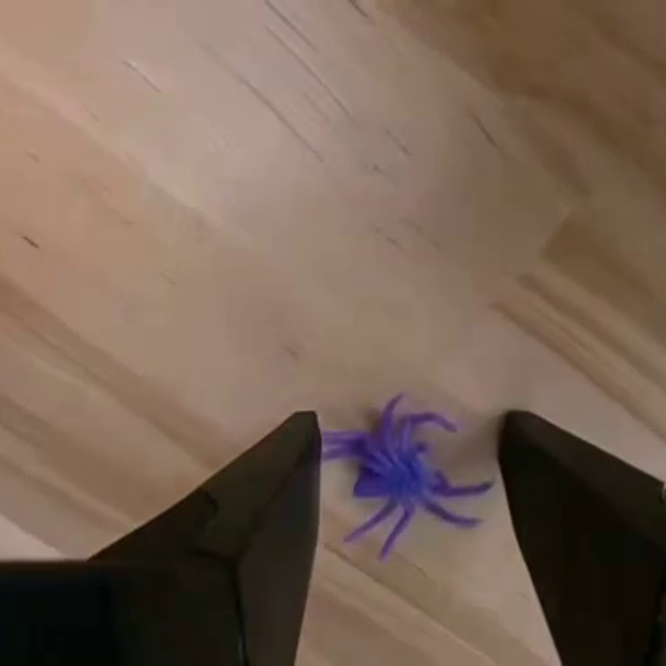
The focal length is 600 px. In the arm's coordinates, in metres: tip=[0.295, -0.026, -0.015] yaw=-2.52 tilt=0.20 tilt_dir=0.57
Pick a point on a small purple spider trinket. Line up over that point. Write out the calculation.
Small purple spider trinket: at (402, 470)
Going straight down, the gripper lands at: (422, 434)
Error right in the image ~ -0.003 m
Error up in the image ~ -0.004 m
Image right, in the arm's axes = (cos(yaw), sin(yaw)) = (cos(-2.52), sin(-2.52)) = (-0.813, -0.582)
Image up, in the arm's axes = (-sin(yaw), cos(yaw)) = (0.582, -0.813)
Move = error right * image right + error up * image up = -0.003 * (-0.813, -0.582) + (-0.004) * (0.582, -0.813) = (0.000, 0.005) m
Target = tip + move = (0.295, -0.026) + (0.000, 0.005) = (0.295, -0.021) m
Distance to move = sqrt(0.000**2 + 0.005**2) = 0.005 m
Lined up before the move (within 0.02 m)? 0.005 < 0.02, so yes
